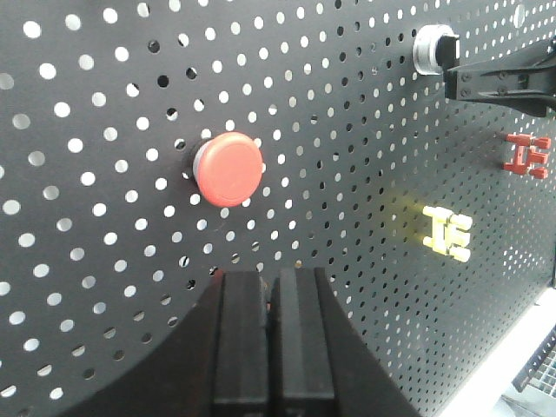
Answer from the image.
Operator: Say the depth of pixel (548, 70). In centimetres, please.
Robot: approx. 28.1 cm
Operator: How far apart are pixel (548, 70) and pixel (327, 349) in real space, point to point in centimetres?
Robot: approx. 28.5 cm
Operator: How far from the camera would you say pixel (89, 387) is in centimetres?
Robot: approx. 22.1 cm
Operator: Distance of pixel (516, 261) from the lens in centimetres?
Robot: approx. 58.8 cm
